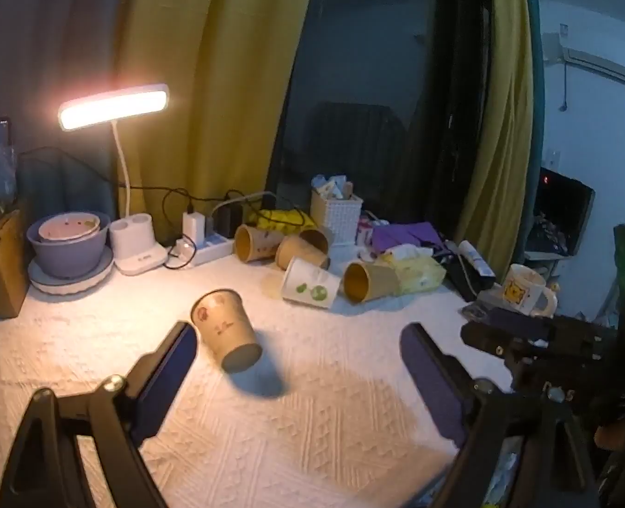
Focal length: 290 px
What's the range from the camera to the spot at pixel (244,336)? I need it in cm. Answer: About 28.7 cm.
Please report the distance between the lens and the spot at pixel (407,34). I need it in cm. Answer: About 83.9 cm.
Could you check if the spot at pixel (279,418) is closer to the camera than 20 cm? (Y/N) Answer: N.
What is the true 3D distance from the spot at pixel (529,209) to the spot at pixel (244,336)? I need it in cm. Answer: About 127.7 cm.
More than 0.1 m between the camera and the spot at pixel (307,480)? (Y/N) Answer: Y.
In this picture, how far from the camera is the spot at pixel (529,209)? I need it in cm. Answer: About 97.8 cm.
